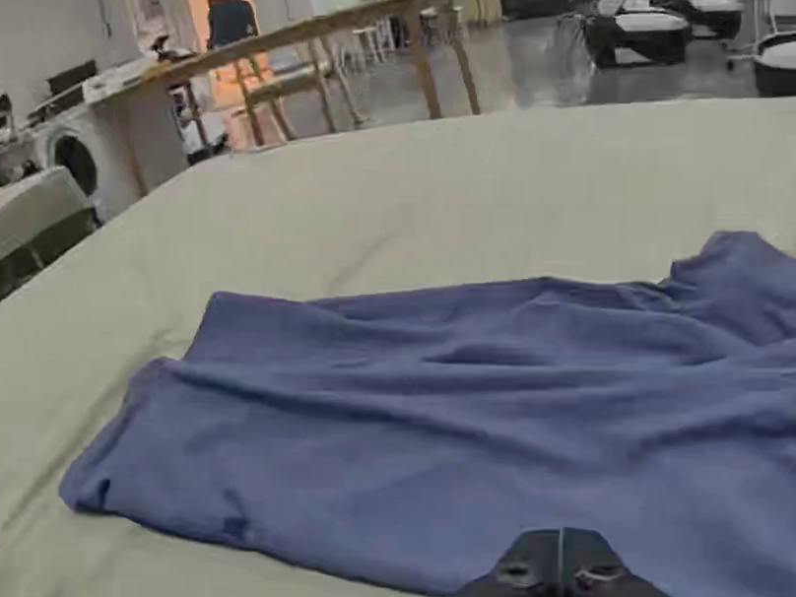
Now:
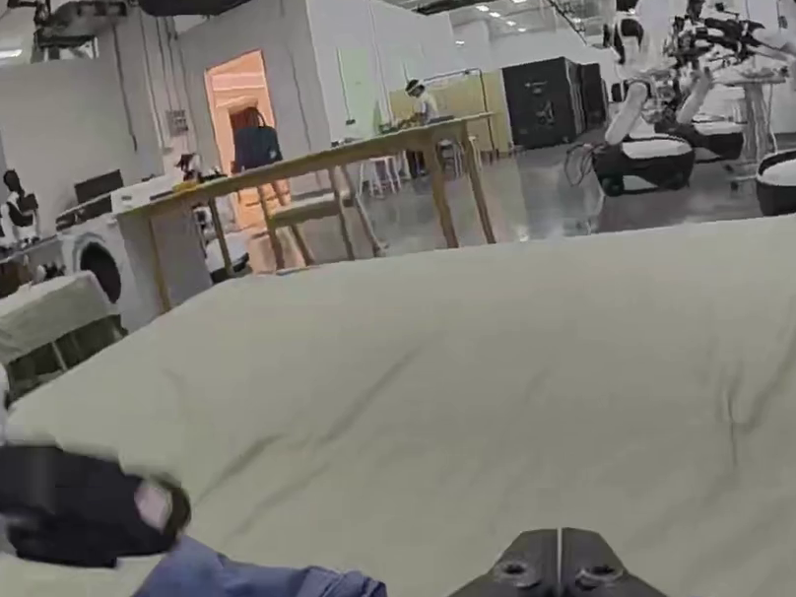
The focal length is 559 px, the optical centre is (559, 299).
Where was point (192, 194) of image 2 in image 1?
[167, 76]
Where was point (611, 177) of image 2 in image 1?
[602, 49]
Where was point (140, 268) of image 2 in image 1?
[115, 155]
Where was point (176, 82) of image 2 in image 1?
out of view
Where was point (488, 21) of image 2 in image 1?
out of view
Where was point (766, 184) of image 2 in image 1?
[765, 66]
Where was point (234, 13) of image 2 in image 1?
out of view
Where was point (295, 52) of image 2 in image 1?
out of view
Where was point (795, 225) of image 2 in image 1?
out of view
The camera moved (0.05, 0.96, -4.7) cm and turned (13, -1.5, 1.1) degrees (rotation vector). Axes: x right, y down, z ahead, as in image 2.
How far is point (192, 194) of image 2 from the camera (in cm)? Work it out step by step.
Same point in image 1: (167, 76)
Lens distortion: too large to triangulate
Depth: about 202.4 cm
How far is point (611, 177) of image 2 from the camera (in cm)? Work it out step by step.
Same point in image 1: (602, 49)
Lens distortion: too large to triangulate
Depth: about 385.9 cm
